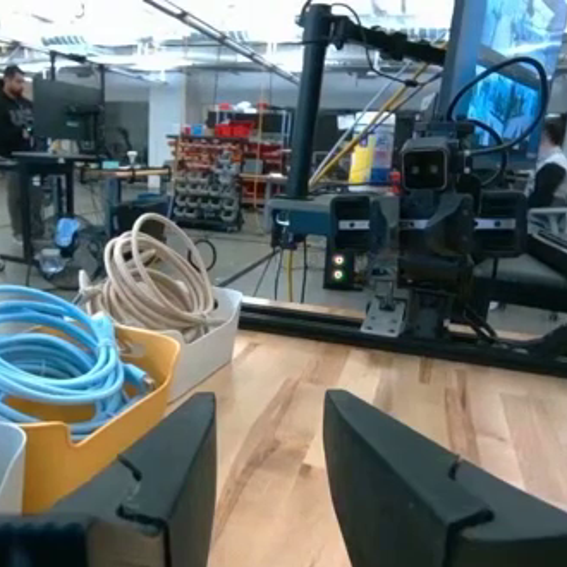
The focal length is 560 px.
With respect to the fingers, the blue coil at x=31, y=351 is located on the left.
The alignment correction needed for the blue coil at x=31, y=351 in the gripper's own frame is 16 centimetres left and 12 centimetres down.
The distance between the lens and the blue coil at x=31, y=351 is 44 centimetres.
